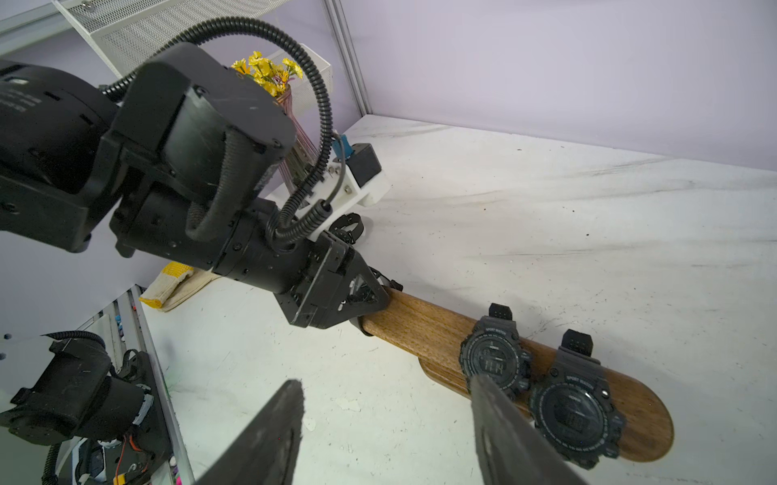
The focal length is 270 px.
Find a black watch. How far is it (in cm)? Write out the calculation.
Position in the image: (578, 420)
Endpoints: (534, 418), (608, 387)
Size in the image = √((608 - 534)² + (418 - 387)²) = 80 px
True size ≈ 5.2 cm
Depth = focal length × true size / size in the image = 270 × 5.2 / 80 = 17.6 cm
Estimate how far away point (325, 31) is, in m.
0.703
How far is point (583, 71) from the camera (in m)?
0.434
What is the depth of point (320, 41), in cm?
69.9
